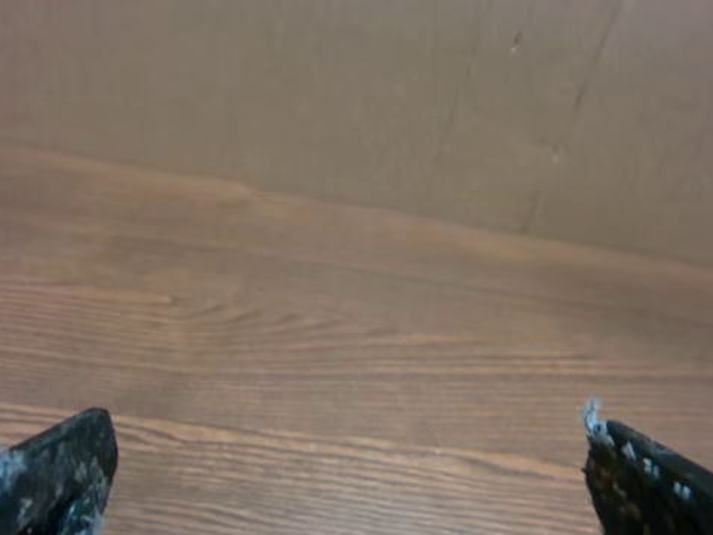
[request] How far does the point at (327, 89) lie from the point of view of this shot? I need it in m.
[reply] I'd say 0.561 m.
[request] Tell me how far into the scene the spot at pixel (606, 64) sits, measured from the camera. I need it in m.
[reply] Its depth is about 0.559 m.
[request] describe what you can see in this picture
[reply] a brown, streaky surface fills the lower part of the view, with a plainer grey-brown area above it that has a few small marks. two dark, scuffed gripper fingertips poke in at the bottom corners. nothing is being held between them.
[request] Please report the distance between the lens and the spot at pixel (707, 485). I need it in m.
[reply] It's 0.066 m away.
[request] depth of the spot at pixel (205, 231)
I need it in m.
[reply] It's about 0.488 m away.
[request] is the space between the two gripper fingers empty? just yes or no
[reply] yes
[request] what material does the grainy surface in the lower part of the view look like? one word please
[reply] wood
